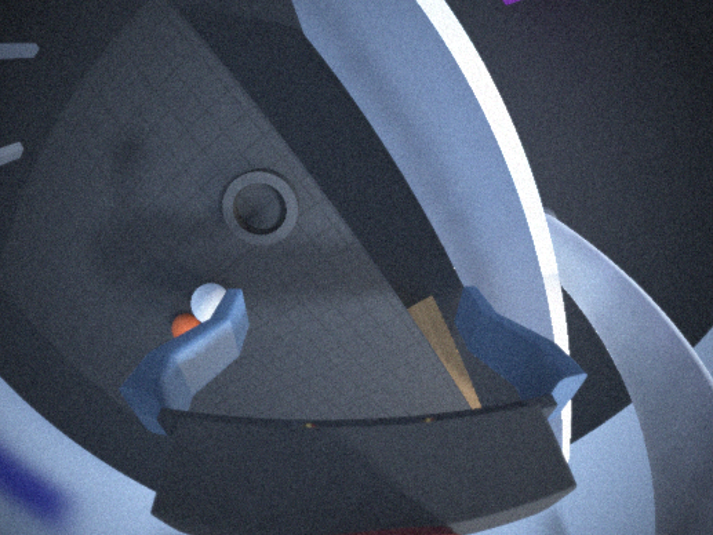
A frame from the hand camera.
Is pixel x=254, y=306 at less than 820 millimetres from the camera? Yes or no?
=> Yes
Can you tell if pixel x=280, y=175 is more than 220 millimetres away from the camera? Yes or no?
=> Yes
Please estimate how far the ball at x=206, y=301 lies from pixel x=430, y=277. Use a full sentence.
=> Pixel x=430, y=277 lies at a distance from the ball at x=206, y=301 of about 1253 millimetres.
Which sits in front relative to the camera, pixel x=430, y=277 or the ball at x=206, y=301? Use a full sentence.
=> Of the two, pixel x=430, y=277 and the ball at x=206, y=301, the one nearest the camera is the ball at x=206, y=301.
